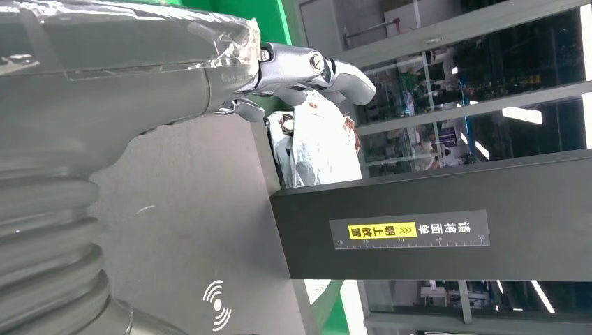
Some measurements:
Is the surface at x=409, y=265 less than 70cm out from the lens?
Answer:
yes
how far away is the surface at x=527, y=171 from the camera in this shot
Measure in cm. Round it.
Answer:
I'd estimate 34cm.
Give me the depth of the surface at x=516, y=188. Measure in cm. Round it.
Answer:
Roughly 35cm.
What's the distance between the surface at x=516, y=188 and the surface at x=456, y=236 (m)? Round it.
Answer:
Somewhere around 0.09m.
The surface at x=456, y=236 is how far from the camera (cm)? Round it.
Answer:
It's roughly 39cm from the lens.
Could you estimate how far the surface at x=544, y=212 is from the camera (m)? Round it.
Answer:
Approximately 0.35m.
